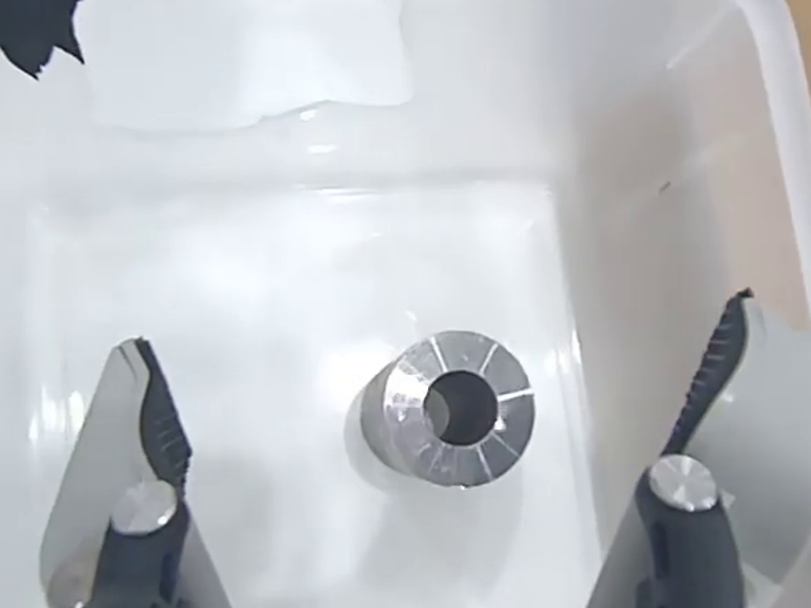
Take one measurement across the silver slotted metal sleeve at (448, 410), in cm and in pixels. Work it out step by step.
Real span ≈ 3.8 cm
Endpoints: (402, 352), (500, 476)
Span in the image = sqrt((500 - 402)^2 + (476 - 352)^2) = 158 px
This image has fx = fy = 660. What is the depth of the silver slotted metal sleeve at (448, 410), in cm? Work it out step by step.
Distance = focal length * real span / span in the image = 660 * 3.8 / 158 = 15.9 cm
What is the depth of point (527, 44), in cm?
15.4
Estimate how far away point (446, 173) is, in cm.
21.8
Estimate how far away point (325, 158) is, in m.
0.20
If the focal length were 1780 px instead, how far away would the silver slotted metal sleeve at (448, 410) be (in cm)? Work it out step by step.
Distance = focal length * real span / span in the image = 1780 * 3.8 / 158 = 42.8 cm
